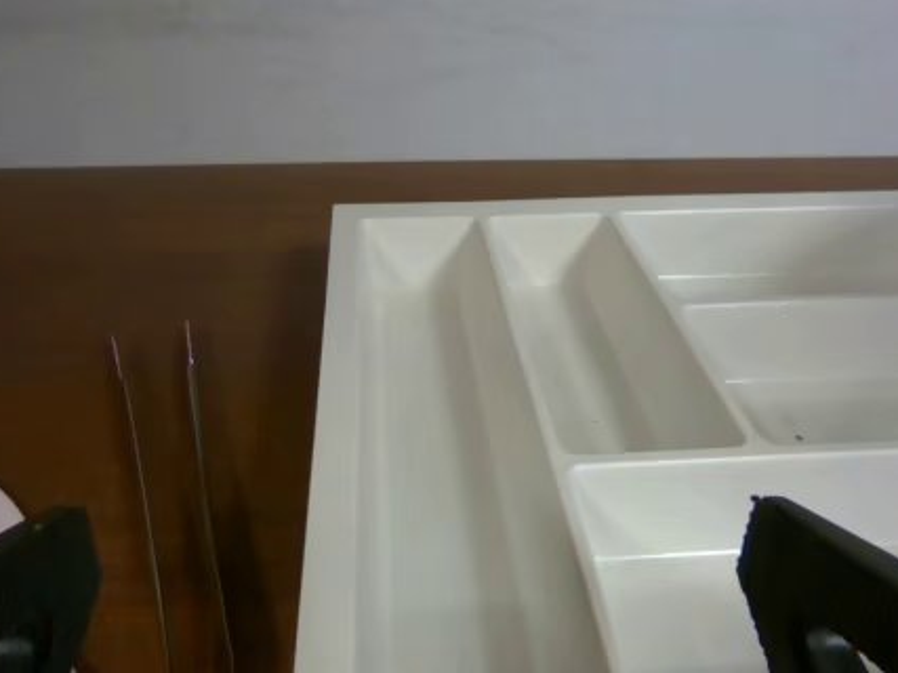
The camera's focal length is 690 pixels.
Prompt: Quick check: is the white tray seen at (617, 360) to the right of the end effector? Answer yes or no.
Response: Yes

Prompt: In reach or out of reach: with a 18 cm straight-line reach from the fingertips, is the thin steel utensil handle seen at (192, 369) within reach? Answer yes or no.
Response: No

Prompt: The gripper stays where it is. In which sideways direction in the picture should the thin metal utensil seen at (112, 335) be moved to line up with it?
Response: Right

